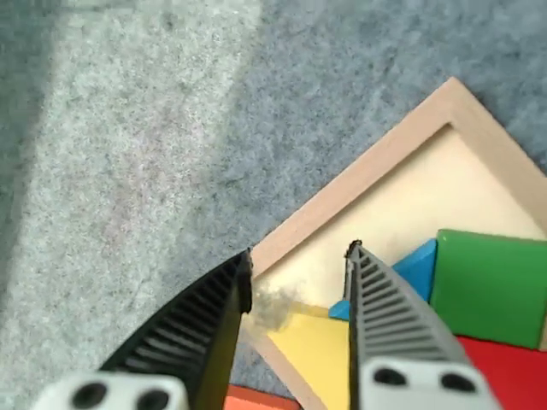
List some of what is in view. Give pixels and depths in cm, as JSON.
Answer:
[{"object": "tray floor", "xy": [427, 184], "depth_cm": 13.2}, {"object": "green square", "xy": [491, 286], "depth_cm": 12.8}]

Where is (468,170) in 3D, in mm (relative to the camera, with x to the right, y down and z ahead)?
(64, -11, 128)

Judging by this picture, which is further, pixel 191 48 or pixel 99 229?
pixel 99 229

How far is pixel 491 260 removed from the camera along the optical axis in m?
0.13

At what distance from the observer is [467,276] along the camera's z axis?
0.13 m

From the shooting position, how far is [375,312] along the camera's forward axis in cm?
9.5

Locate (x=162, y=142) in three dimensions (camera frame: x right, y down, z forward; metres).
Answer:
(-0.046, -0.026, 0.161)

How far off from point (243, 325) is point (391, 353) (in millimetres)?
87

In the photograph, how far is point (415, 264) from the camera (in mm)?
132

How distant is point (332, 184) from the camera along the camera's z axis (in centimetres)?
14.0

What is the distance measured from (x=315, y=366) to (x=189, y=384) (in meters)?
0.08

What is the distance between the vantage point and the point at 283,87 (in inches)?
5.61

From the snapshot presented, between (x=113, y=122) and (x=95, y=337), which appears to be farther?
(x=95, y=337)

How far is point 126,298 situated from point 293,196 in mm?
96

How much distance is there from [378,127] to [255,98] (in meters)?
0.05

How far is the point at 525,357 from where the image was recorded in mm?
129

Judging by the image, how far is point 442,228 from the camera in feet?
0.44

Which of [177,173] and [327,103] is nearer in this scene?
[327,103]
